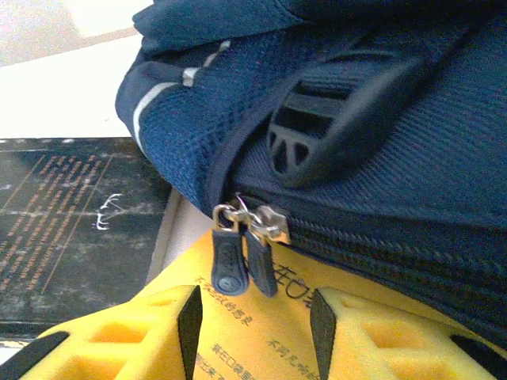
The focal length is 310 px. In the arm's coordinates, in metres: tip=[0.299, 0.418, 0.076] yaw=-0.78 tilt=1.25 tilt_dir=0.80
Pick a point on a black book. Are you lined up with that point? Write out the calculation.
Black book: at (89, 209)
Going straight down, the gripper lands at: (260, 350)
Offset right in the image ≈ -0.102 m
Offset up in the image ≈ 0.080 m
Image right, in the arm's axes = (cos(yaw), sin(yaw)) = (cos(-0.78), sin(-0.78)) = (0.711, -0.703)
Image up, in the arm's axes = (-sin(yaw), cos(yaw)) = (0.703, 0.711)
Move = offset right × image right + offset up × image up = -0.102 × (0.711, -0.703) + 0.080 × (0.703, 0.711) = (-0.016, 0.129) m
Goal = tip + move = (0.299, 0.418) + (-0.016, 0.129) = (0.283, 0.547) m
Length of the move = √((-0.016)² + 0.129²) = 0.130 m
Lined up (within 0.02 m)? 0.130 ≥ 0.02, so no
